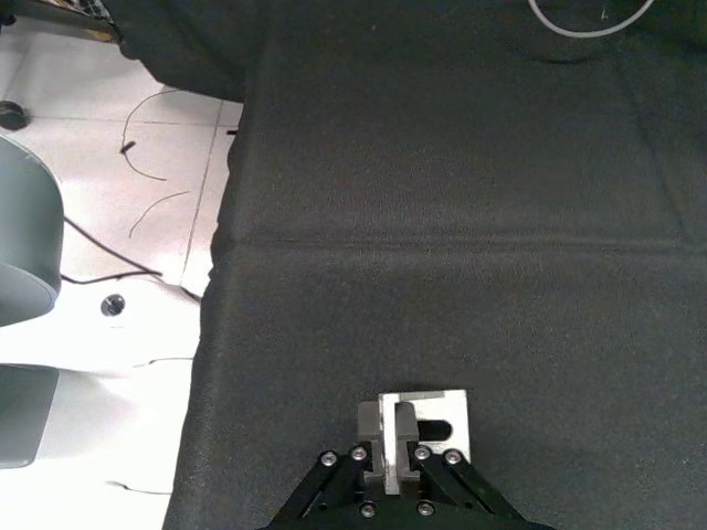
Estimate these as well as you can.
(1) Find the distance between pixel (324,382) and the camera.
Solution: around 8 in
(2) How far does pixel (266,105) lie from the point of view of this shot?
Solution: around 11 in
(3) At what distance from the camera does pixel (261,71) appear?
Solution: around 11 in
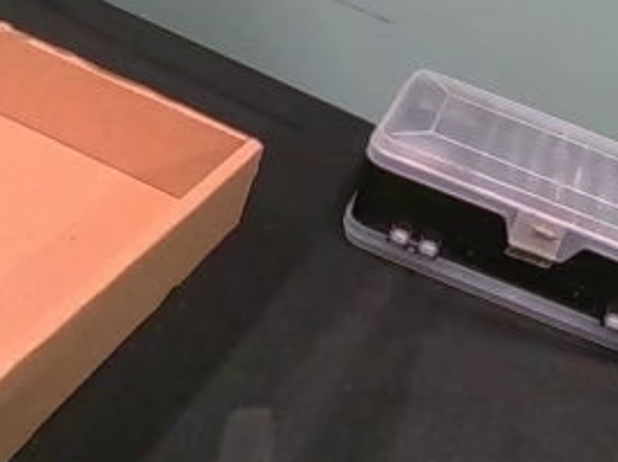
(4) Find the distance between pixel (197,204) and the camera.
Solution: around 12 in
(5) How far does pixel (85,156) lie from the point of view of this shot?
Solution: around 15 in
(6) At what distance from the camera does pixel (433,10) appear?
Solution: around 28 in
